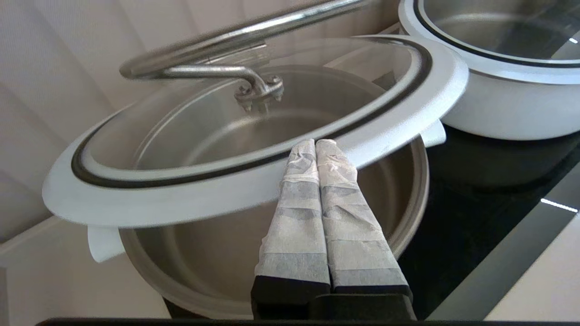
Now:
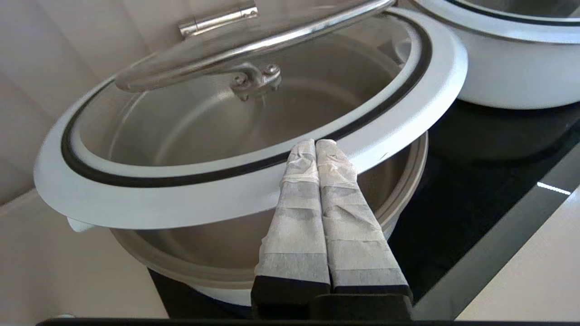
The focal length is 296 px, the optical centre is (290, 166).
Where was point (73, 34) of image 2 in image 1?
[96, 72]
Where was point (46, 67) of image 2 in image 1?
[70, 102]
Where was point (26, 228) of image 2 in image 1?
[43, 254]
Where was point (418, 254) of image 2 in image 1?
[421, 281]
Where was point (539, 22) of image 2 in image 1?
[530, 64]
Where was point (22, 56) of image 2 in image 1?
[50, 93]
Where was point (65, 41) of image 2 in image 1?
[89, 79]
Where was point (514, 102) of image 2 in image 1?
[510, 133]
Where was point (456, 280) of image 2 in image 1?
[459, 307]
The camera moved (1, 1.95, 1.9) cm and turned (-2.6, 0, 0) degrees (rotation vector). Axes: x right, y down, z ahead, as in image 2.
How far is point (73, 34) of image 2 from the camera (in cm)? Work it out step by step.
Match in image 1: (96, 72)
Lens distortion: small
With the camera's turn undone = (96, 72) rotated by (2.6, 0, 0) degrees = (93, 57)
Parallax in y = 57 - 34 = 23 px
Pixels from centre = 57 - 166 = -109 px
Depth = (focal length * move down - pixels from centre * move ahead) / parallax = (296 * 1.95 - (-109) * 1.9) / 23 = (577.2 - (-207.1)) / 23 = 784.3 / 23 = 34.1 cm
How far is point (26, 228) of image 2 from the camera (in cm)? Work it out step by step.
Match in image 1: (43, 254)
Lens distortion: small
With the camera's turn undone = (43, 254) rotated by (2.6, 0, 0) degrees = (46, 240)
Parallax in x = 46 - 26 = 20 px
Pixels from centre = 46 - 290 = -244 px
Depth = (focal length * move right - pixels from centre * move ahead) / parallax = (296 * 1 - (-244) * 1.9) / 20 = (296 - (-463.6)) / 20 = 759.6 / 20 = 38.0 cm
